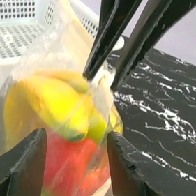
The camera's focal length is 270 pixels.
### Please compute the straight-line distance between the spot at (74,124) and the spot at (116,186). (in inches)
I get 1.9 inches.

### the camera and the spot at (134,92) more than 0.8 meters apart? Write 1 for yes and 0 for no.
0

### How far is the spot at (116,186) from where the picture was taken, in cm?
The spot at (116,186) sits about 11.9 centimeters away.

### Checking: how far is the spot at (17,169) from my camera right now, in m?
Approximately 0.092 meters.

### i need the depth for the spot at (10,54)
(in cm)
56.7 centimeters, roughly.

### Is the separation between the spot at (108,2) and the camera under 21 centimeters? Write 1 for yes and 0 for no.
1

